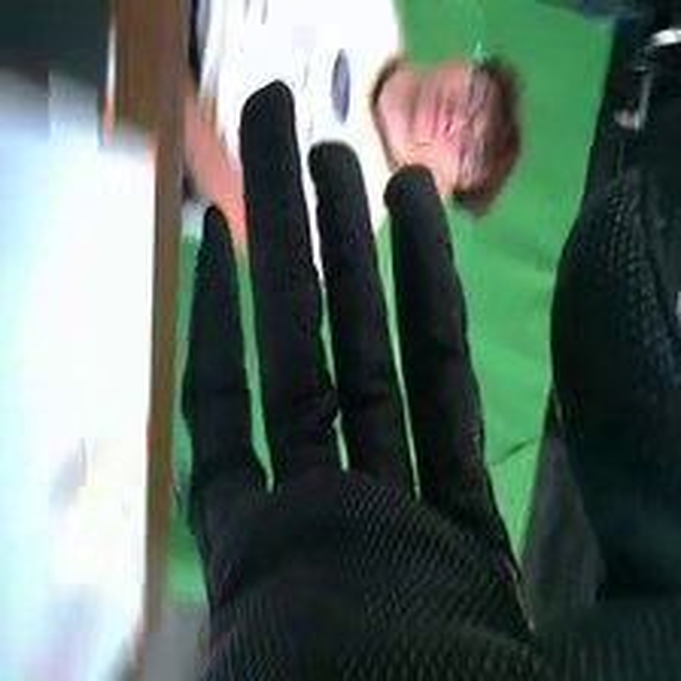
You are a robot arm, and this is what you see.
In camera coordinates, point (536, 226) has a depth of 122.2 centimetres.
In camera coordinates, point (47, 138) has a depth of 21.2 centimetres.
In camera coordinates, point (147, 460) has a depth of 35.7 centimetres.
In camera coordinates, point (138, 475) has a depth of 33.9 centimetres.
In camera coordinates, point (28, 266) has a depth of 20.6 centimetres.
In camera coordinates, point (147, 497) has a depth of 36.2 centimetres.
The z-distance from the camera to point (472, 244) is 121.1 centimetres.
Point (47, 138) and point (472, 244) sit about 119.2 centimetres from each other.
